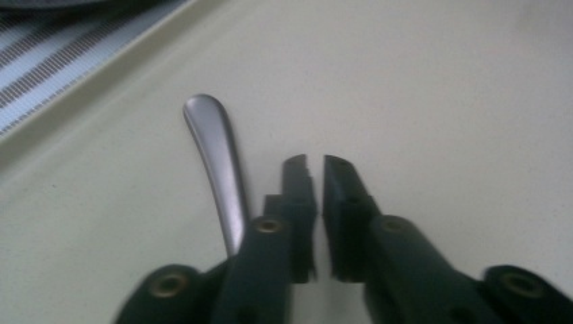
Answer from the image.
<question>camera to pixel column 506, row 142 distance pls
Roughly is fine.</question>
<answer>14 cm.</answer>
<question>camera to pixel column 445, row 165 distance pls
Roughly is fine.</question>
<answer>14 cm.</answer>
<question>camera to pixel column 170, row 110 distance pls
Roughly is fine.</question>
<answer>14 cm.</answer>
<question>camera to pixel column 379, row 280 distance pls
Roughly is fine.</question>
<answer>7 cm.</answer>
<question>camera to pixel column 499, row 231 distance pls
Roughly is fine.</question>
<answer>13 cm.</answer>
<question>camera to pixel column 23, row 161 distance pls
Roughly is fine.</question>
<answer>12 cm.</answer>
<question>Distance of pixel column 150, row 33 from the lens? Roughly is fine.</question>
<answer>15 cm.</answer>
